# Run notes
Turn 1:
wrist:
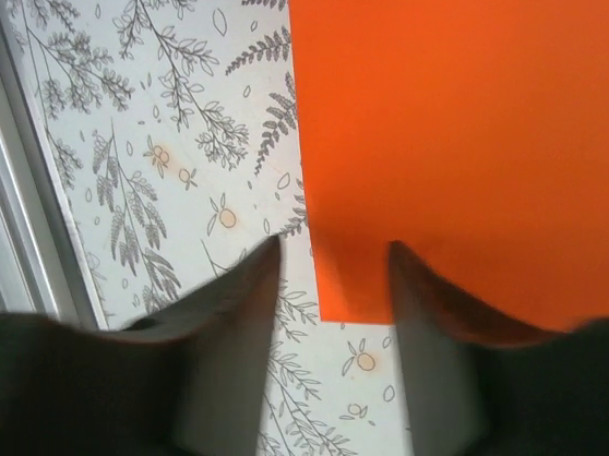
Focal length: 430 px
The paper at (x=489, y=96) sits 75mm from the gripper's fingertips.
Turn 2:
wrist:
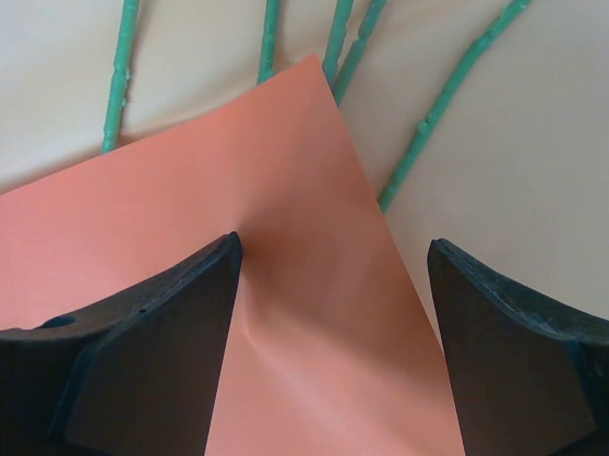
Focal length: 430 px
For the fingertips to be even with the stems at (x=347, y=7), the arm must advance 60mm.
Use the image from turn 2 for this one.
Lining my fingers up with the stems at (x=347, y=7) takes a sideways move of 5mm to the right.
